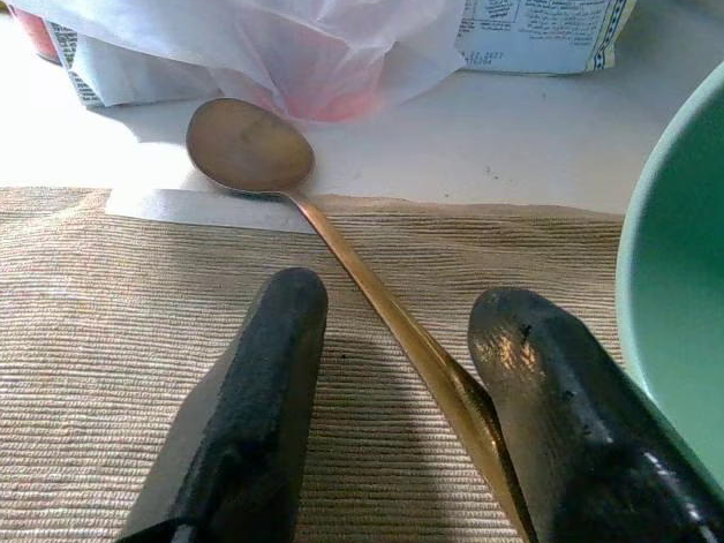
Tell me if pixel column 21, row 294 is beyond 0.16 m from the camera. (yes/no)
No.
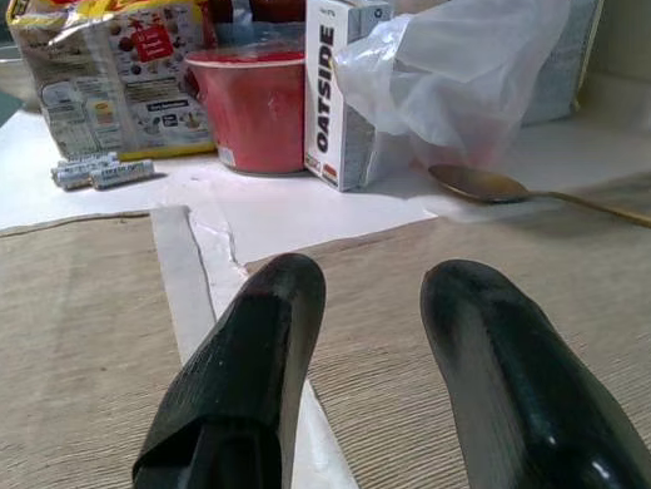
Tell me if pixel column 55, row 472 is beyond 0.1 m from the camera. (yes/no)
Yes.
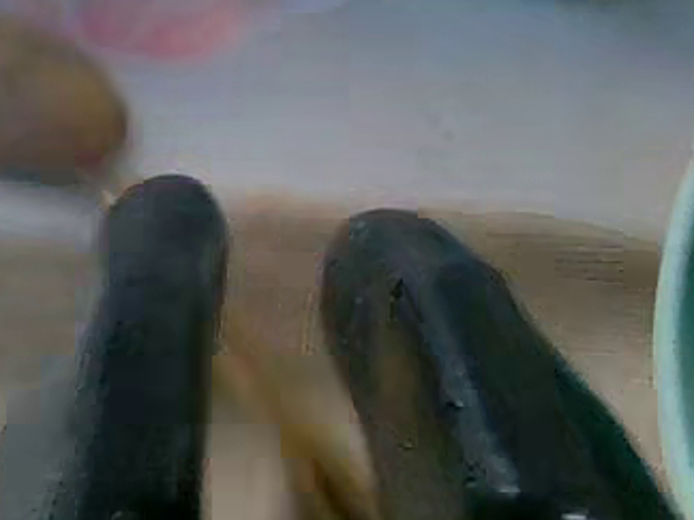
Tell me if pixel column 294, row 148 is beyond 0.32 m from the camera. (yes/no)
No.
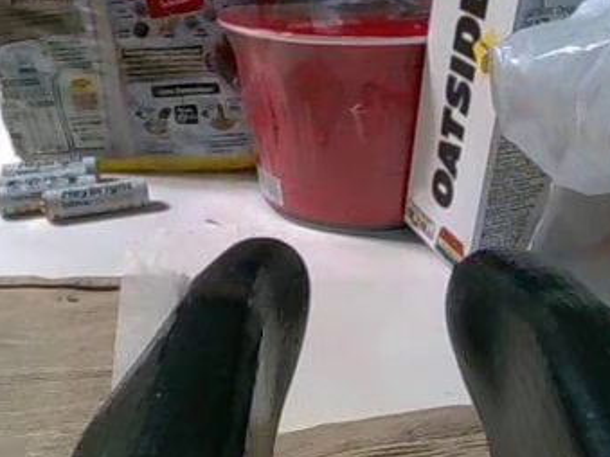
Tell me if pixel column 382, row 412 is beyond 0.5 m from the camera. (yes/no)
No.
